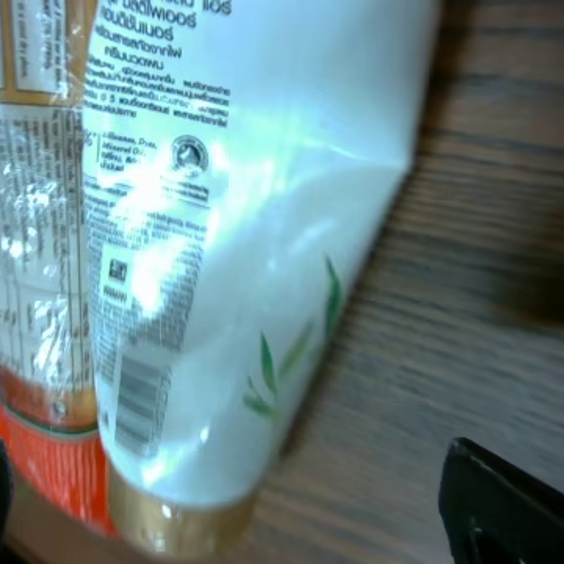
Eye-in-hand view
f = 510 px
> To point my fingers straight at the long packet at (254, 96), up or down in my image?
Up.
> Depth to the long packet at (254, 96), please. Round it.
About 0.08 metres.
